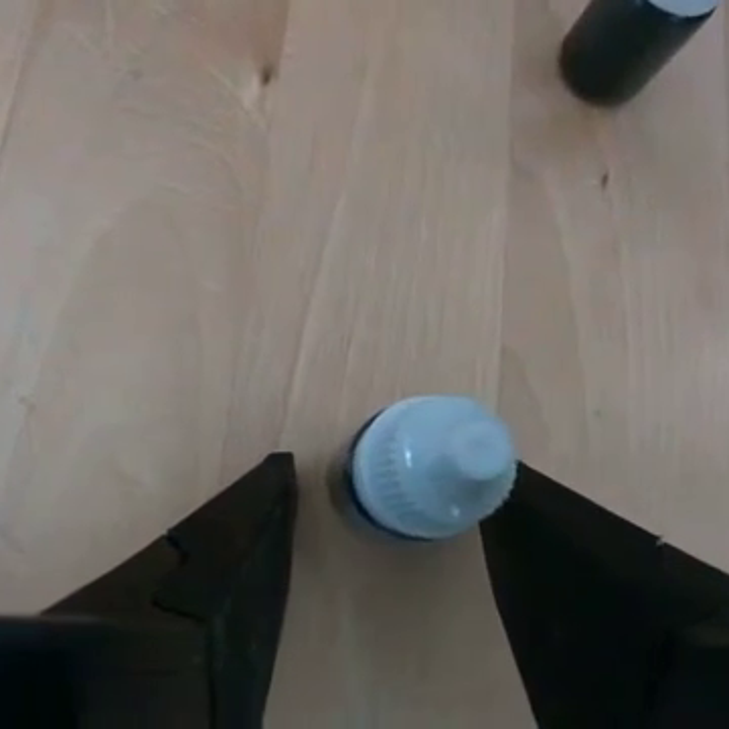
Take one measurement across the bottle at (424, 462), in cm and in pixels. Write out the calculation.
Actual size ≈ 1.7 cm
Edges: (424, 397), (424, 539)
Apparent size = 539 - 397 = 142 px
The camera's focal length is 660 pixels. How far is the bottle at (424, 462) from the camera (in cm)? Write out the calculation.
Distance = focal length × actual size / apparent size = 660 × 1.7 / 142 = 7.9 cm
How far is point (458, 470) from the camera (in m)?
0.072
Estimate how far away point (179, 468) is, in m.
0.097
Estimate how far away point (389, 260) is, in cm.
10.5
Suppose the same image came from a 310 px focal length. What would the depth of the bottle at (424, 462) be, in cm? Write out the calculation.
Distance = focal length × actual size / apparent size = 310 × 1.7 / 142 = 3.7 cm
